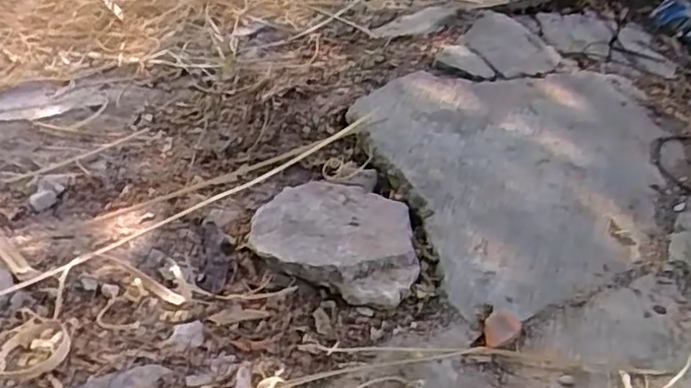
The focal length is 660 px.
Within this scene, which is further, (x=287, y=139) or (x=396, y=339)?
(x=287, y=139)

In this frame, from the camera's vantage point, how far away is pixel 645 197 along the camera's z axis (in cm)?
95.3

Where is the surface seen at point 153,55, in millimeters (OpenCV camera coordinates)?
(-400, -288, 1380)

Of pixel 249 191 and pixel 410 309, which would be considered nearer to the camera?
pixel 410 309

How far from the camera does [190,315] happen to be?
0.742 metres

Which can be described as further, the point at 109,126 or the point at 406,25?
the point at 406,25

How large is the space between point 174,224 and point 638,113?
2.570ft

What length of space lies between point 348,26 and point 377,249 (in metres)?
0.732

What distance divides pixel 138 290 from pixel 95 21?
1008 mm

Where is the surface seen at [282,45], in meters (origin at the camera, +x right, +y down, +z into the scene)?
(-0.125, -0.292, 1.306)

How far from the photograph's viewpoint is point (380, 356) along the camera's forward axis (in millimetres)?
690

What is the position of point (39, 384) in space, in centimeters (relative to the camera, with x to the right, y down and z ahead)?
(-30.4, 18.9, 65.9)

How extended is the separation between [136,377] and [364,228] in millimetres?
318

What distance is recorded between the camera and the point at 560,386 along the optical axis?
0.679m

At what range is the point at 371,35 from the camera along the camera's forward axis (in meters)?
1.336

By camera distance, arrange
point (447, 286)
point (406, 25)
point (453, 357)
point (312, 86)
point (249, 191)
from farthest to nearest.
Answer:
point (406, 25)
point (312, 86)
point (249, 191)
point (447, 286)
point (453, 357)

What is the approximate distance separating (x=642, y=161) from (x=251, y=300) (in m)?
0.640

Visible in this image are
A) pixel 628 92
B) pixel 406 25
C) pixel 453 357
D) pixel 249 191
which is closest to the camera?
pixel 453 357

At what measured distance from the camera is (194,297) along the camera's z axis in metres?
0.759

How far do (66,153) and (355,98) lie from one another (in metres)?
0.472

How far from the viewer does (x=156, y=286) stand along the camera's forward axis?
77.9 centimetres

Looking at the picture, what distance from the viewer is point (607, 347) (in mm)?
723

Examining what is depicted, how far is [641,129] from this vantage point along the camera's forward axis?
42.42 inches
